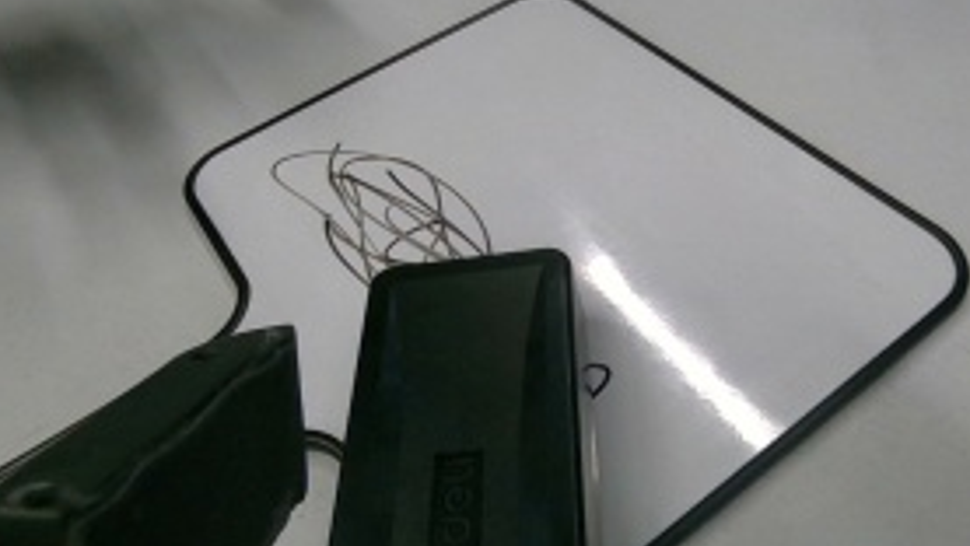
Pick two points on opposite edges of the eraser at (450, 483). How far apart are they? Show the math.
Real size ≈ 5.0 cm
Opposite edges: (341, 483), (593, 483)
Size in the image = 593 − 341 = 252 px
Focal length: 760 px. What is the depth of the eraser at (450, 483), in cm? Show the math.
Depth = focal length × real size / size in the image = 760 × 5.0 / 252 = 15.1 cm
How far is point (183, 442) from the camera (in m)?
0.066
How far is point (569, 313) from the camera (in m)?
0.170
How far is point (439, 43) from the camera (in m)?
0.291
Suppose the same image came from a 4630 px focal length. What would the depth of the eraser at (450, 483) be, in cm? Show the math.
Depth = focal length × real size / size in the image = 4630 × 5.0 / 252 = 91.9 cm
